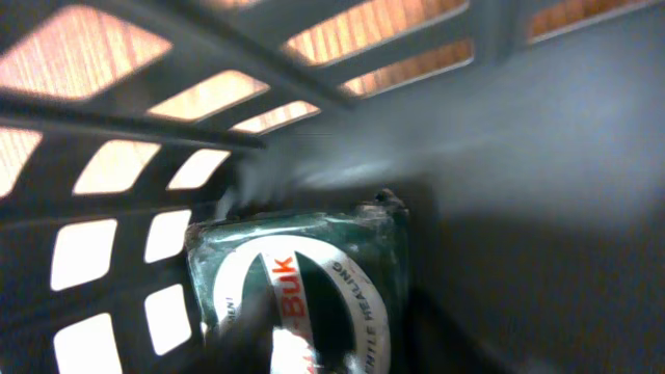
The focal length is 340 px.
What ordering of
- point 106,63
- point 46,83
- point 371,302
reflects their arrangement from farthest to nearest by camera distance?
1. point 46,83
2. point 106,63
3. point 371,302

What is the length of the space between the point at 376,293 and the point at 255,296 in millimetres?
30

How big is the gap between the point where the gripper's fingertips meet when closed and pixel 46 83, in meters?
0.23

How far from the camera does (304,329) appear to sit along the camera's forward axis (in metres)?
0.08

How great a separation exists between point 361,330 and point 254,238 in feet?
0.11

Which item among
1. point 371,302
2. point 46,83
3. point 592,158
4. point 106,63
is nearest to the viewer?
point 371,302

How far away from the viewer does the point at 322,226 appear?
0.08m

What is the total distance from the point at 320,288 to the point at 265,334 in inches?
0.66

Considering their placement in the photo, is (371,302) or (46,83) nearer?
(371,302)

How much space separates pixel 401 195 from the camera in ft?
0.38

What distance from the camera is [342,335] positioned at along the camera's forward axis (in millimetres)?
78

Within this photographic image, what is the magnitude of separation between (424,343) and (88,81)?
0.22 m

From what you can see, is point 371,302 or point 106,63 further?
point 106,63

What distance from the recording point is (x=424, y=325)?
0.07 m

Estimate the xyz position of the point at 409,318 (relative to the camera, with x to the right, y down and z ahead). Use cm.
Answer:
(1.6, 2.8, 7.3)

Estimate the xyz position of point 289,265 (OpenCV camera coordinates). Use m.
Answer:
(-0.011, 0.018, 0.079)

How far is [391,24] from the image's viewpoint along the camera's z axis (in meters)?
0.12

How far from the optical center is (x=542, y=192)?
102 mm

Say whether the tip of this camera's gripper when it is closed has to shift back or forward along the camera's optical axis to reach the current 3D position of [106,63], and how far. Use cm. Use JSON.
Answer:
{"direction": "forward", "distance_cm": 8.9}

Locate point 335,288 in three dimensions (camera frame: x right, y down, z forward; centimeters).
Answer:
(0.0, 2.3, 7.7)

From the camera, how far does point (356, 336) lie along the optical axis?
0.252 feet

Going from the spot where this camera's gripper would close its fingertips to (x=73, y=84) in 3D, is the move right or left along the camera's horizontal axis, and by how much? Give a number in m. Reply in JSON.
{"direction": "left", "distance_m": 0.153}

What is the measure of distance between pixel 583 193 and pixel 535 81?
0.04m

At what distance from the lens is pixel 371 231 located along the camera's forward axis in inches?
2.98

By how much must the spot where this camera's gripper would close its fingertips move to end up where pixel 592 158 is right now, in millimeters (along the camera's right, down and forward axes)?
(76, -42, 2)

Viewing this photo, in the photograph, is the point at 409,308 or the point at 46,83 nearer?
the point at 409,308
